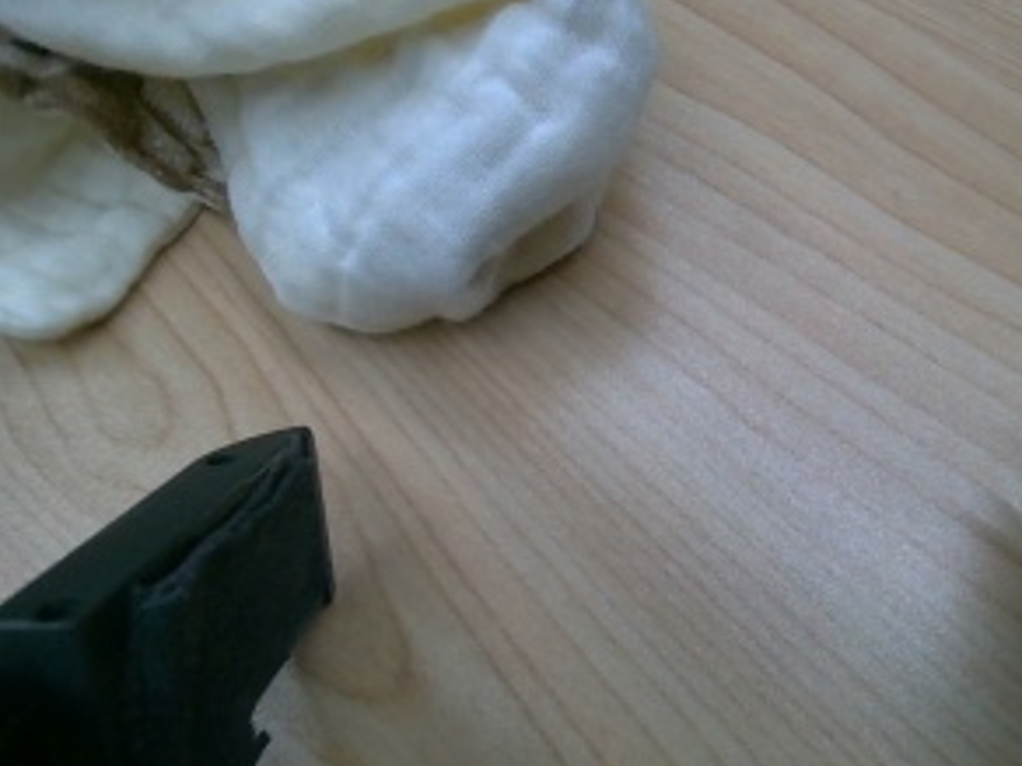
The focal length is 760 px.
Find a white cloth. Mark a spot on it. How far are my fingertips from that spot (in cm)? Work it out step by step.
Where the fingertips would meet: at (685, 439), depth ≈ 11.2 cm
White cloth: at (421, 152), depth ≈ 9.2 cm
Ahead = object depth − fingertip depth = 9.2 − 11.2 = -2.0 cm
Right of the fingertips ≈ -3.4 cm
Down from the fingertips ≈ -3.6 cm
Straight-line distance = √(ahead² + right² + down²) = √((-2.0)² + (-3.4)² + (-3.6)²) = 5.3 cm
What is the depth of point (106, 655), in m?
0.05
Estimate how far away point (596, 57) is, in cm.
9.3
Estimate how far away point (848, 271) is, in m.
0.12
